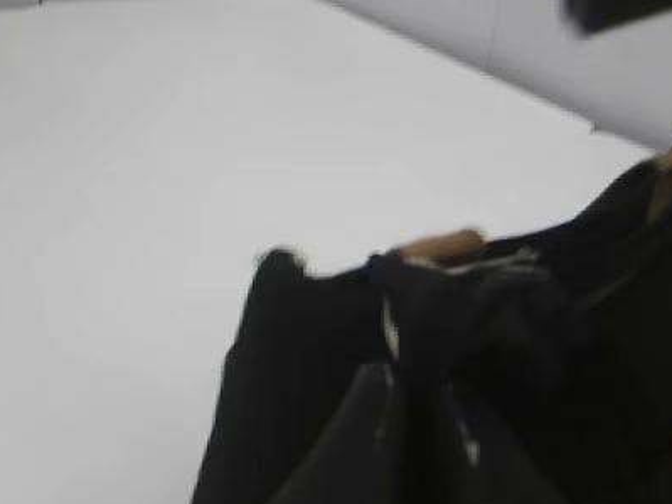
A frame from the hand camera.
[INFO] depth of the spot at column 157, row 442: 14.1in.
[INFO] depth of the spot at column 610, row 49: 30.0in.
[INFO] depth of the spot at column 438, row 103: 29.5in.
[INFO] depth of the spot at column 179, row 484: 13.4in.
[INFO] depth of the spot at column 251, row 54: 32.2in.
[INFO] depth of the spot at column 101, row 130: 24.6in.
